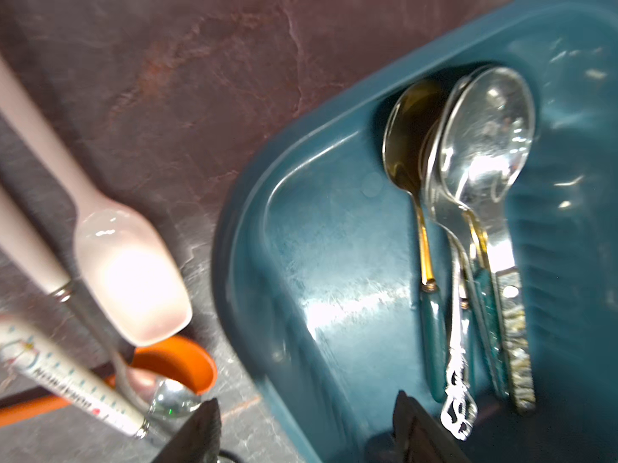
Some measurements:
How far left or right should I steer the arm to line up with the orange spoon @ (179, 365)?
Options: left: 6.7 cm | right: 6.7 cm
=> left: 6.7 cm
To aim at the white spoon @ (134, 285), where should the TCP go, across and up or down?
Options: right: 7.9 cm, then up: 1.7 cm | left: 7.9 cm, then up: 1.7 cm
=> left: 7.9 cm, then up: 1.7 cm
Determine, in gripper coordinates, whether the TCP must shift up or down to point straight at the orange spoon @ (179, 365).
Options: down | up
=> down
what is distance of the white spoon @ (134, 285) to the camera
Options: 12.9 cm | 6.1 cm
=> 12.9 cm
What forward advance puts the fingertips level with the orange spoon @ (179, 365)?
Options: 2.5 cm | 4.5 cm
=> 4.5 cm
